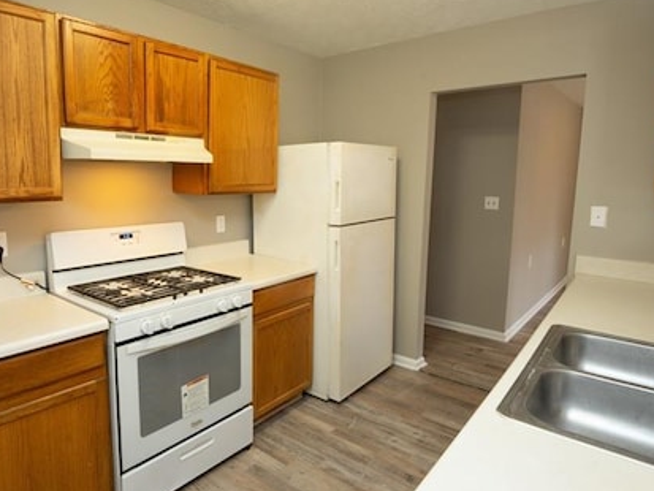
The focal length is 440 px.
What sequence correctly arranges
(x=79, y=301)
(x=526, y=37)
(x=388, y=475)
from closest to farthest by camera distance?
(x=79, y=301) → (x=388, y=475) → (x=526, y=37)

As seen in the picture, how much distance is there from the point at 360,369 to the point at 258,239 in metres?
1.12

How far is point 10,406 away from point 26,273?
73 centimetres

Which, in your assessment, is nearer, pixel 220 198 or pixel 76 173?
pixel 76 173

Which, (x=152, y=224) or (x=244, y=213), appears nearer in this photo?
(x=152, y=224)

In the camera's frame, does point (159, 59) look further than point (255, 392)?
No

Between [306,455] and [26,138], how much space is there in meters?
2.01

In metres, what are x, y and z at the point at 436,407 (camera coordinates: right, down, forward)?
(0.68, 1.03, 2.92)

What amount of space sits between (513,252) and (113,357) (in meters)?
3.40

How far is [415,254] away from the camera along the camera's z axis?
3334mm

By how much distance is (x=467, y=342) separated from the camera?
4028 millimetres

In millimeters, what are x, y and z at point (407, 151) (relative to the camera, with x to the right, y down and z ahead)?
(573, -693, 3266)

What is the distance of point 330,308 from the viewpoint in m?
2.80

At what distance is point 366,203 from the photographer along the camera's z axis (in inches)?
113

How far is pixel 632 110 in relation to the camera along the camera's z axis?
97.2 inches

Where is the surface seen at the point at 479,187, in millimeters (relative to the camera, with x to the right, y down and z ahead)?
(1332, -523, 4061)

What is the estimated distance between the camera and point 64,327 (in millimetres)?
1563

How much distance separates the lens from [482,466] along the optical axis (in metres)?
0.94

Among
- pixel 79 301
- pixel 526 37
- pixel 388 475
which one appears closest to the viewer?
pixel 79 301

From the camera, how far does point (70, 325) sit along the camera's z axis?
1.58m

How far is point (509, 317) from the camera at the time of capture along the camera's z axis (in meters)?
4.13

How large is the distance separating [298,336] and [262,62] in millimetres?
1906

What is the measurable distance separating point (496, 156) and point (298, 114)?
176 cm
